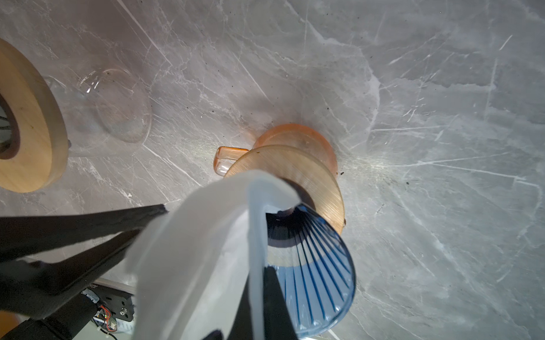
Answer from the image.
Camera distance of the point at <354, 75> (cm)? About 20.3cm.
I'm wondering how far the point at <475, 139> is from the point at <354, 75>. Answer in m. About 0.135m.
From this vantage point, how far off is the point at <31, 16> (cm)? About 23.9cm.
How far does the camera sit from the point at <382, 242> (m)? About 0.260m.
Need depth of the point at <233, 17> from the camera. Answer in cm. About 20.3cm.
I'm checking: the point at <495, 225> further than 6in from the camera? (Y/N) Y.
